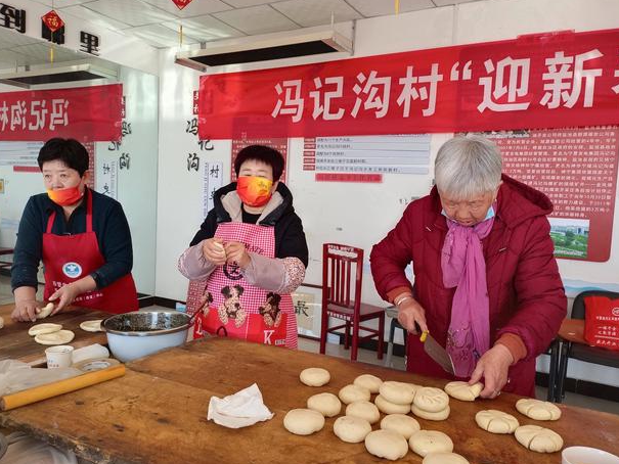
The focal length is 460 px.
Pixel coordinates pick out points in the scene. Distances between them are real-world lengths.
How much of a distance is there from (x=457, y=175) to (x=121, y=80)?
5.12m

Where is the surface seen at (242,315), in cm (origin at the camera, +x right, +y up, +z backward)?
(-29, -36, -199)

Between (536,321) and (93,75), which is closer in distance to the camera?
(536,321)

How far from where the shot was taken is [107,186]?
554 centimetres

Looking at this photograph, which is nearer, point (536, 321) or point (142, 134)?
point (536, 321)

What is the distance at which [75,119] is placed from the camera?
193 inches

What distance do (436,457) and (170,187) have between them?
545cm

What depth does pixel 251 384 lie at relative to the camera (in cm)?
139

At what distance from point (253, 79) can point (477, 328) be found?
4235 mm

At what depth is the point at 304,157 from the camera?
4.92 metres

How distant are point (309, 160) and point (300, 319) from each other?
1.74 m

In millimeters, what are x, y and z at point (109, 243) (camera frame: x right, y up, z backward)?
(-1020, -60, -2334)

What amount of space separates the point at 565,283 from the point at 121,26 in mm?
5084

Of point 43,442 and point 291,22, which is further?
point 291,22

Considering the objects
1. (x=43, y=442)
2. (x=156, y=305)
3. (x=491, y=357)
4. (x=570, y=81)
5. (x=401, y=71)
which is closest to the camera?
(x=43, y=442)

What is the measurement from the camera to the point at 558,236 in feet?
12.5

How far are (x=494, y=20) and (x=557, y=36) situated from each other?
52 cm

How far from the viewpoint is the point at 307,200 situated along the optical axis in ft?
16.2

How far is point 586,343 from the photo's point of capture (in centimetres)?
322

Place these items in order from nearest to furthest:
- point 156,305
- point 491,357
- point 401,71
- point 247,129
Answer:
point 491,357 → point 401,71 → point 247,129 → point 156,305

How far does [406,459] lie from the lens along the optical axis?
1.04 m

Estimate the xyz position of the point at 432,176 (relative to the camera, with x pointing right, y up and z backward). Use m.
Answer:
(1.15, 0.52, -4.29)

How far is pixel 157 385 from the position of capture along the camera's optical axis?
1329 millimetres
